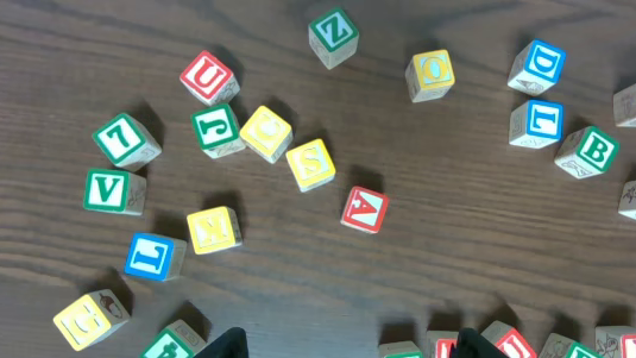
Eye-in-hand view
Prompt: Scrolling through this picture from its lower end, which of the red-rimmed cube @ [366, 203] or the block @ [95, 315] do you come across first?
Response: the block

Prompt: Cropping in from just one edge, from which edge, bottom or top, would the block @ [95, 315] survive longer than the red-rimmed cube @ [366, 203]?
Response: top

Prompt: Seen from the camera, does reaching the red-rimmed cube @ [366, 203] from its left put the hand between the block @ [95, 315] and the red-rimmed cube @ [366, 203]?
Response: yes

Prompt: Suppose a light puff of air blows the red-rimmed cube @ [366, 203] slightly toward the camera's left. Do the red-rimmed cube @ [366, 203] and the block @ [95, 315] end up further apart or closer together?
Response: closer together

